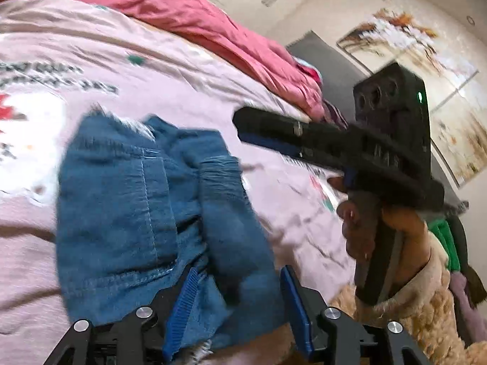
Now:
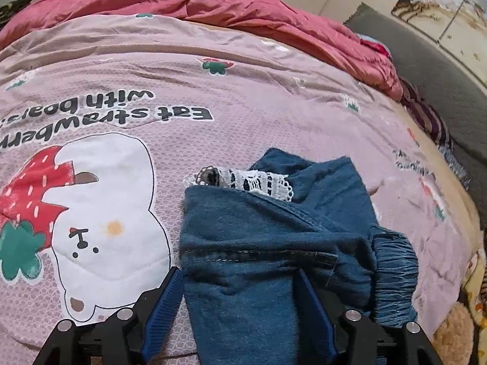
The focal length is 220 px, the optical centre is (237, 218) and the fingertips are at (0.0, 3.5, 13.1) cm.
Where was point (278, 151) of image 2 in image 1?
[155, 116]
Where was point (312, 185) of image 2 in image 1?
[174, 140]
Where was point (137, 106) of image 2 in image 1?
[69, 77]
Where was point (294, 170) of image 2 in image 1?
[163, 131]
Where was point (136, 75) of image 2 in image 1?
[75, 55]
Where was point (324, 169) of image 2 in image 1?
[188, 131]
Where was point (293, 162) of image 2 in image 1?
[165, 127]
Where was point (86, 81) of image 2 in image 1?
[39, 52]
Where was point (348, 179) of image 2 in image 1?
[210, 143]
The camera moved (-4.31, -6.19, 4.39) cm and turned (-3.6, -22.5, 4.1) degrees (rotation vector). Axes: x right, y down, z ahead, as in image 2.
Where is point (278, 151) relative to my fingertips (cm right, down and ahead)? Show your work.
Same point in image 1: (155, 116)
Lens distortion: too large to triangulate
Depth ~ 17.9 cm
Right of the camera ~ 3.5 cm
Down from the camera ~ -5.7 cm
From the fingertips = (right, down, depth) - fingertips = (3.5, -5.7, 17.9) - (0.0, 3.5, 13.1) = (3.5, -9.2, 4.8) cm
If I closed now, would that point be between the fingertips? no
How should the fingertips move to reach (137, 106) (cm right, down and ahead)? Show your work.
Same point in image 1: (69, 77)
Lens distortion: too large to triangulate
Depth ~ 17.6 cm
Right of the camera ~ -9.6 cm
Down from the camera ~ -10.8 cm
From the fingertips = (right, down, depth) - fingertips = (-9.6, -10.8, 17.6) - (0.0, 3.5, 13.1) = (-9.6, -14.3, 4.5) cm
If I closed now, would that point be between the fingertips? no
